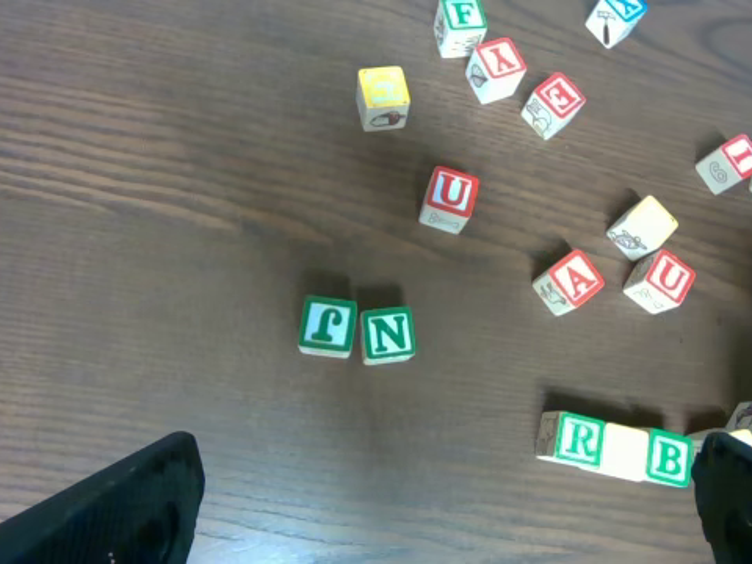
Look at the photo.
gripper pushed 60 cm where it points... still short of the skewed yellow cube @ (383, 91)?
No.
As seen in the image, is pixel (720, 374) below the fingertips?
No.
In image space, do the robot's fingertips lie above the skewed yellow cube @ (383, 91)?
No.
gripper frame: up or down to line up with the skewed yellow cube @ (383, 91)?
up
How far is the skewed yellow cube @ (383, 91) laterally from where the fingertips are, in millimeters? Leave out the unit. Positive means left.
40
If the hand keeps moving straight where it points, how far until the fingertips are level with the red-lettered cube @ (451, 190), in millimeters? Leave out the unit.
252
